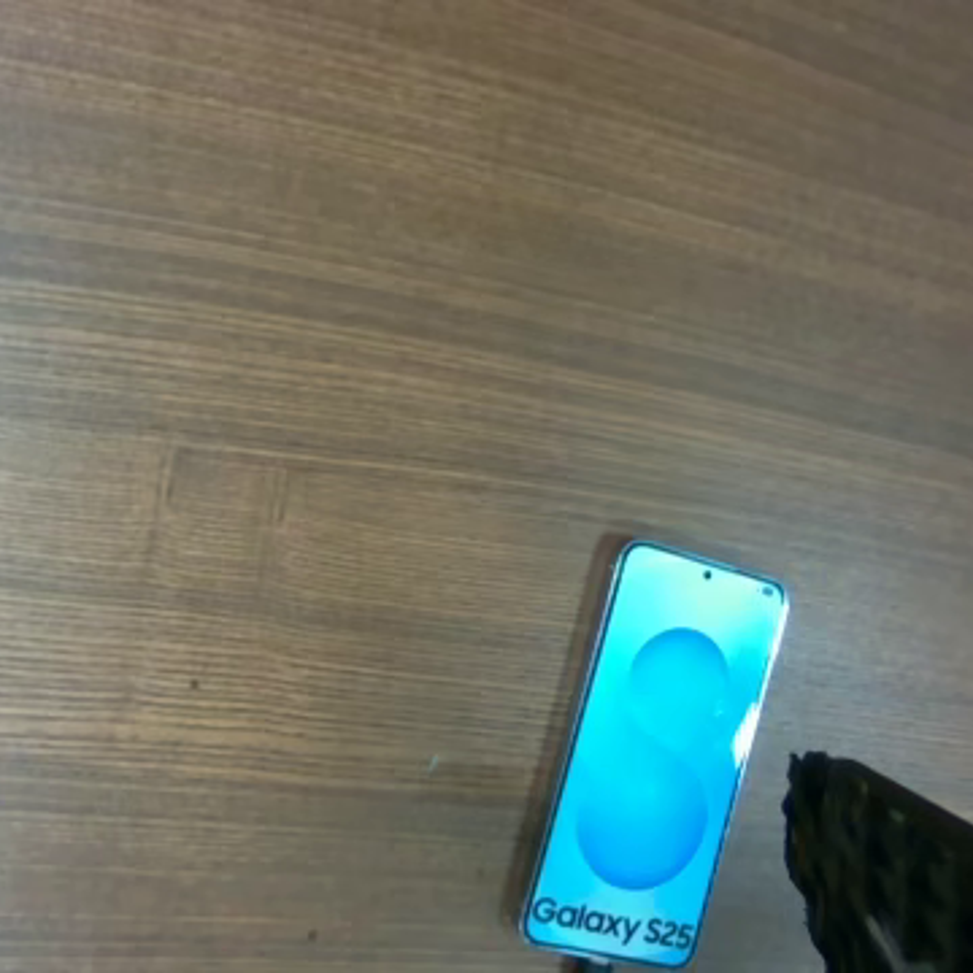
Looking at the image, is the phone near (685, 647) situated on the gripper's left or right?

right

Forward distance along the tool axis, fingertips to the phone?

0.188 meters

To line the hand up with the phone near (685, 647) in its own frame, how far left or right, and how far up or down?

0.104 meters right and 0.118 meters down

